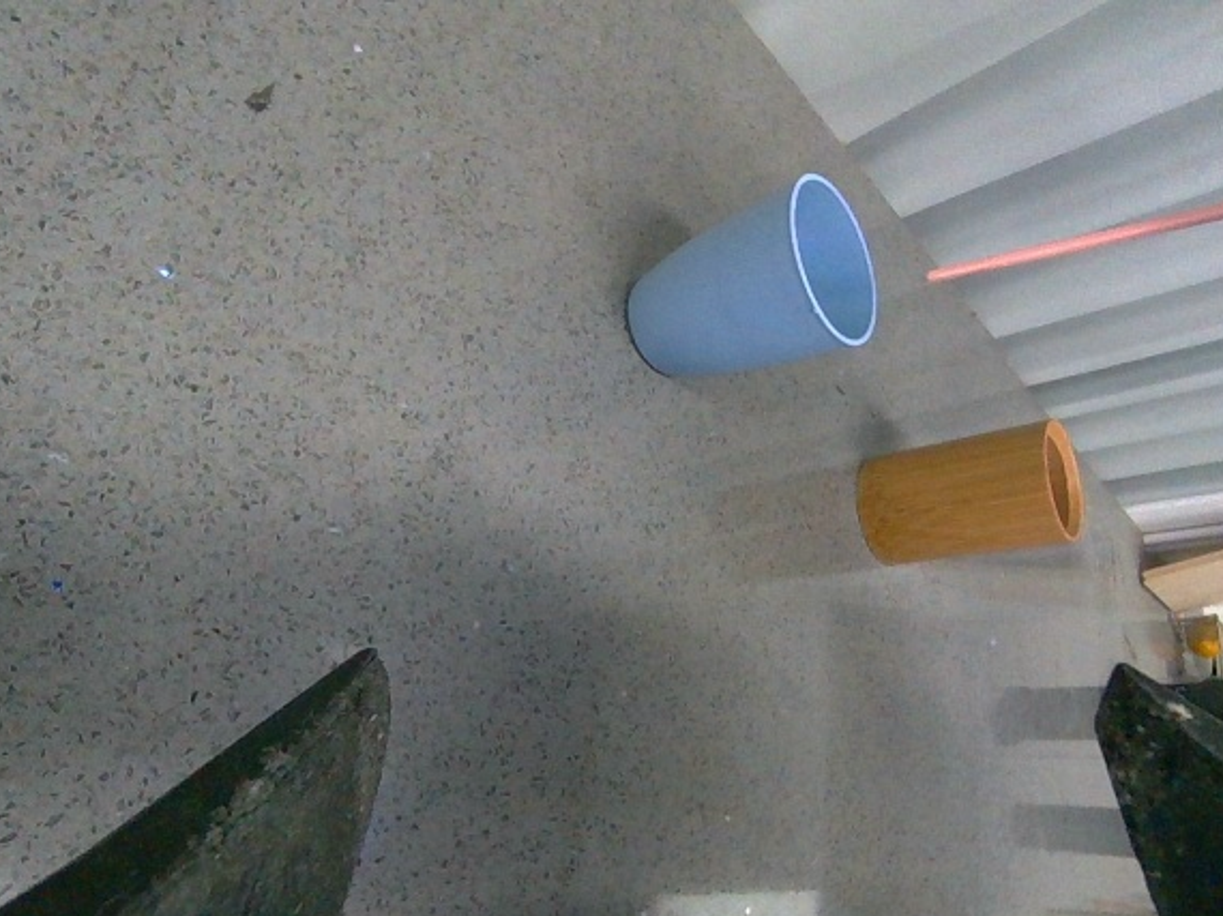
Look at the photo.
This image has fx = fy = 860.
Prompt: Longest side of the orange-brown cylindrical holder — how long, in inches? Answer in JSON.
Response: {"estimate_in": 5.7}

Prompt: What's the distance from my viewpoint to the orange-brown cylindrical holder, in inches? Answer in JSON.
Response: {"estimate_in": 20.9}

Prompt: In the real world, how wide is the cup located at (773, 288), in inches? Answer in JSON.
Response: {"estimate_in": 2.7}

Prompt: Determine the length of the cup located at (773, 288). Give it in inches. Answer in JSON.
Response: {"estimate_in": 4.7}

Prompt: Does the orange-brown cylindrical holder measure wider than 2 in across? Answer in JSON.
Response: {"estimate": true}

